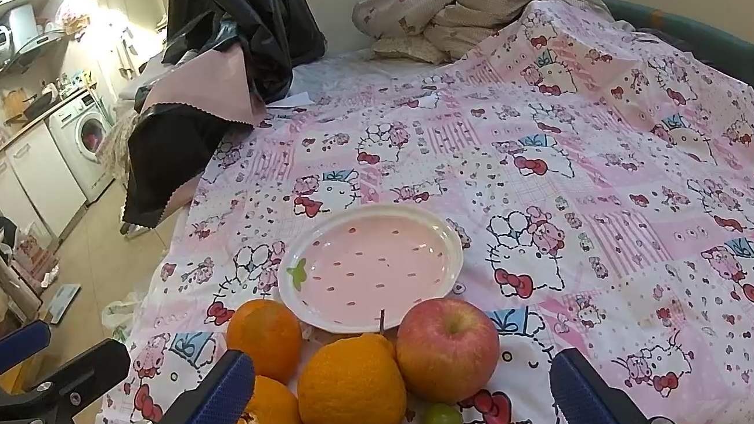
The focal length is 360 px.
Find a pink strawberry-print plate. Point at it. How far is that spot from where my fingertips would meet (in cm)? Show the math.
Where the fingertips would meet: at (405, 349), depth ≈ 12.9 cm
Pink strawberry-print plate: at (371, 265), depth ≈ 40.8 cm
Forward = object depth - fingertip depth = 40.8 - 12.9 = 27.9 cm
Right of the fingertips ≈ -3.6 cm
Down from the fingertips ≈ -1.9 cm
Distance = sqrt(forward^2 + right^2 + down^2) = sqrt(27.9^2 + (-3.6)^2 + (-1.9)^2) = 28.2 cm
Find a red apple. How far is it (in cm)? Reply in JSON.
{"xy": [447, 349], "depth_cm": 24.2}
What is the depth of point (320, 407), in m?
0.218
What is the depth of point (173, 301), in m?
0.392
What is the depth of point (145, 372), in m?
0.299
